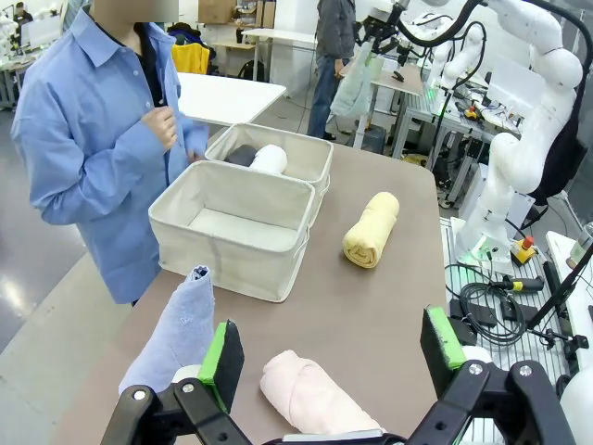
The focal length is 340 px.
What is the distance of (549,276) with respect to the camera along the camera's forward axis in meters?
0.95

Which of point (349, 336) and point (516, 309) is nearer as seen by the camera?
point (349, 336)

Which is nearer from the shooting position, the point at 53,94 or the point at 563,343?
the point at 53,94

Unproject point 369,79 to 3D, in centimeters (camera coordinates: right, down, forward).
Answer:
(18.8, -37.8, 78.6)

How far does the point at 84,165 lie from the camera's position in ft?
1.82

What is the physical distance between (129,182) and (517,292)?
1.12 metres

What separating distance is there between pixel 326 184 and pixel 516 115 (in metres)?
2.00

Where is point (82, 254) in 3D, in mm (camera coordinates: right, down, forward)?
(-1302, 166, 1765)

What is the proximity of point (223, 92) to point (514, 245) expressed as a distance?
1.42 metres

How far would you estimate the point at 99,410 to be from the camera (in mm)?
413

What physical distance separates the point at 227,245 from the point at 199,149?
16.52 inches

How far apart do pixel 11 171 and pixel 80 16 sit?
2970 millimetres

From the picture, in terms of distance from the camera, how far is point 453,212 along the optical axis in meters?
2.60

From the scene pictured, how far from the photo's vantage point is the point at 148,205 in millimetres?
718

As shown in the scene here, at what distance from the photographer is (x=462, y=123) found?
6.772ft

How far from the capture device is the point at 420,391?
51.3 centimetres

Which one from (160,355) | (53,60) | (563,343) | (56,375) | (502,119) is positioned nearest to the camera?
(160,355)

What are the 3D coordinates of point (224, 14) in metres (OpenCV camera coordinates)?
(-0.855, -2.562, 3.415)

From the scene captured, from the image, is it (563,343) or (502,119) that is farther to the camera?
(502,119)

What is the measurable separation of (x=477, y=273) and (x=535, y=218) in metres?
1.95

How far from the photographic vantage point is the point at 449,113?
2172mm

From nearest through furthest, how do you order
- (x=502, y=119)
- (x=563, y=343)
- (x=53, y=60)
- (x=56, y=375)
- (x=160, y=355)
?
(x=160, y=355) → (x=53, y=60) → (x=563, y=343) → (x=56, y=375) → (x=502, y=119)

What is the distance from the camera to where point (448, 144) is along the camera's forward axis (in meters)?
2.96
